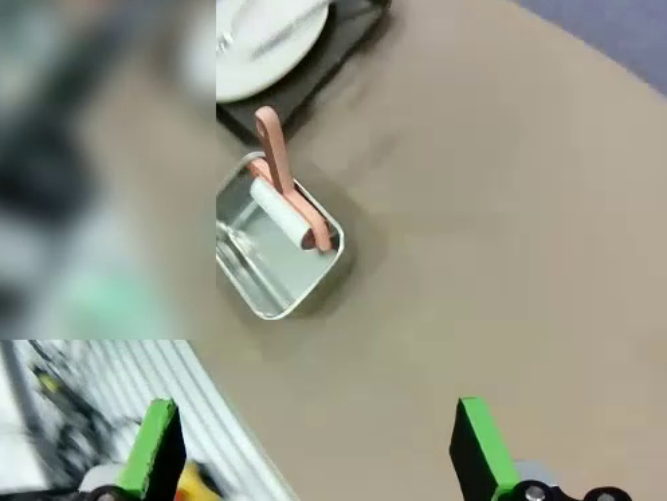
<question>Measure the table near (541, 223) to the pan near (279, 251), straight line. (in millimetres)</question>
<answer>301</answer>
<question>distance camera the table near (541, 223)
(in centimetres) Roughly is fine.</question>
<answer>46</answer>
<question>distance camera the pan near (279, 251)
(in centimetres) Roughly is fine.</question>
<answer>58</answer>
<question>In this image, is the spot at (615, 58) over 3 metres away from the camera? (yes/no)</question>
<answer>No</answer>
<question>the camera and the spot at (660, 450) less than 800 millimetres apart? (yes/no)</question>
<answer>Yes</answer>
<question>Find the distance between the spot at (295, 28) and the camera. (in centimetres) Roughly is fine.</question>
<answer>65</answer>
